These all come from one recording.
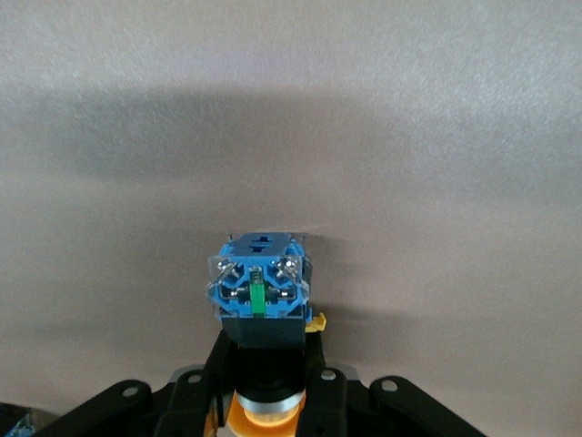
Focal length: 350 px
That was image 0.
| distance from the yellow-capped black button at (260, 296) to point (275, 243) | 2.1 centimetres. |
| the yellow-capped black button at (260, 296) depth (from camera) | 11.9 centimetres. |
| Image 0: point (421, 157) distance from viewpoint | 13.1 centimetres. |
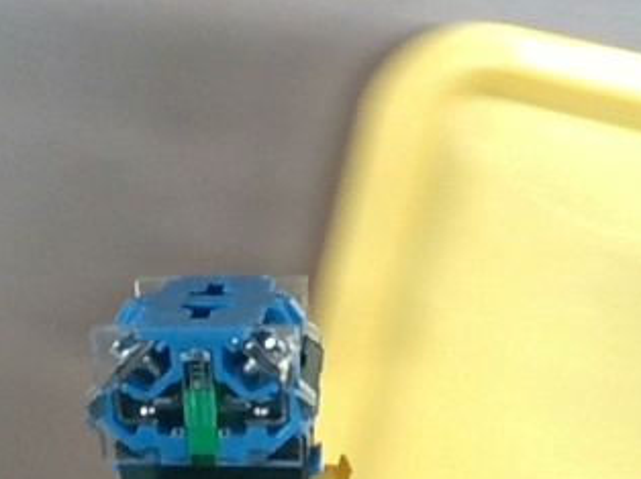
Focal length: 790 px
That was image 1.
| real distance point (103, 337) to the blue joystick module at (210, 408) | 2.0 centimetres. |
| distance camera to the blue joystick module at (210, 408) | 11.8 centimetres. |
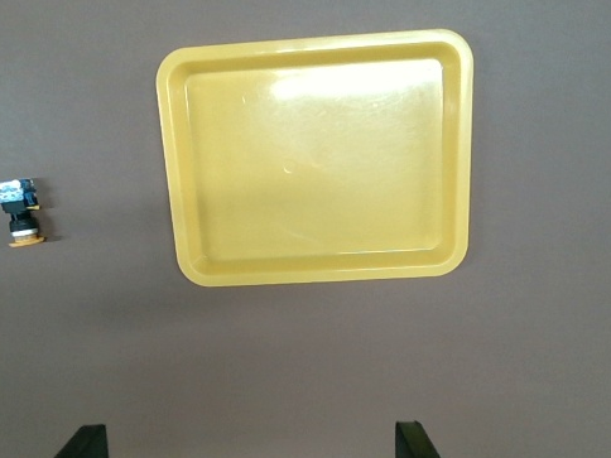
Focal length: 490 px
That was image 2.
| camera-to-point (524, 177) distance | 56.4 centimetres. |
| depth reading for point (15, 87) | 54.7 centimetres. |
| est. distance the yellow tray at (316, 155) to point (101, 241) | 27.9 centimetres. |
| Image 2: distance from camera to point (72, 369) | 62.0 centimetres. |
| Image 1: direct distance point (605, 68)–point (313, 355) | 16.1 centimetres. |
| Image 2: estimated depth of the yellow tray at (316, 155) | 56.1 centimetres. |
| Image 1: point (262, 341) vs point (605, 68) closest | Point (262, 341). |
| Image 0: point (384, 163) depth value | 13.3 centimetres. |
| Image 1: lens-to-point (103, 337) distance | 12.1 centimetres. |
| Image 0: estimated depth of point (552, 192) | 13.1 centimetres. |
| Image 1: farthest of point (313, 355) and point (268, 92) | Point (268, 92). |
